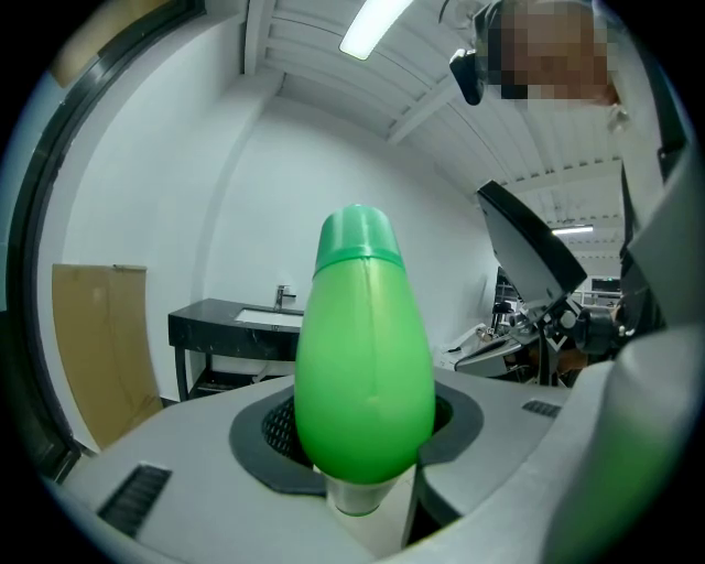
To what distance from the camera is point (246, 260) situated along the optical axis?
1023 mm

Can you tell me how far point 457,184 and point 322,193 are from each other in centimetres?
216.9

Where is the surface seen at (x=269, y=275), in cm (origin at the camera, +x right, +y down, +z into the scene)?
(-60.8, -2.2, 109.7)

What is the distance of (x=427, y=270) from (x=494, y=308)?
149.5cm

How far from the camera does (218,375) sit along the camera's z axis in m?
0.851

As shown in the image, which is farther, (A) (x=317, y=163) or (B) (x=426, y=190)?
(B) (x=426, y=190)

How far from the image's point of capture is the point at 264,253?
1077 millimetres

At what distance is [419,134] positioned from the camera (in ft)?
4.925

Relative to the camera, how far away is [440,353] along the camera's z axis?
69.80 inches

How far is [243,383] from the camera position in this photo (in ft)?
2.787

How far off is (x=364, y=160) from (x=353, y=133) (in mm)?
320

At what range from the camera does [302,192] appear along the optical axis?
1.163 meters

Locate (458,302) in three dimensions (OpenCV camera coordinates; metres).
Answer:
(1.462, 0.331, 2.120)

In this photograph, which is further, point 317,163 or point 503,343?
point 317,163

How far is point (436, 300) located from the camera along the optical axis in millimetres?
1881

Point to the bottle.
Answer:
(364, 373)

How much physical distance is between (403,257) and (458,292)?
3.811 feet

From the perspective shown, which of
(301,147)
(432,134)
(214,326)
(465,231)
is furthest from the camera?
(465,231)
